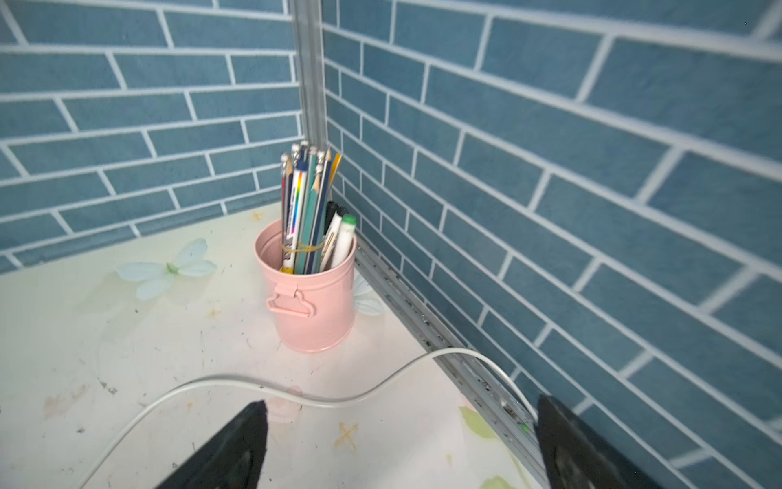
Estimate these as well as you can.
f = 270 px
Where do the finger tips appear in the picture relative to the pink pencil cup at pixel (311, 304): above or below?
below
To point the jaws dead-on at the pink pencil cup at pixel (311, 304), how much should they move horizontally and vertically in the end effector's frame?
0.080 metres left, 0.069 metres down
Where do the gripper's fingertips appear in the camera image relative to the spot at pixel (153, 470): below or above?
above
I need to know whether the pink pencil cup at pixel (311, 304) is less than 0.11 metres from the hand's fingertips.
no
